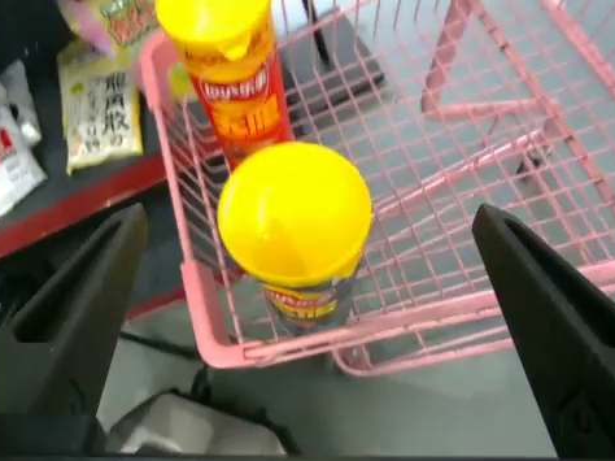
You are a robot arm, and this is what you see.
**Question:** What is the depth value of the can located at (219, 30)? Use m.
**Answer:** 0.240 m from the camera.

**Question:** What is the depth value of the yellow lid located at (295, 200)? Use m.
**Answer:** 0.180 m from the camera.

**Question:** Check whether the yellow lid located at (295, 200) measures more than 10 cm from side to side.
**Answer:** no

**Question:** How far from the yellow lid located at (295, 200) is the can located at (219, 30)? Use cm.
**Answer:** 12.5 cm

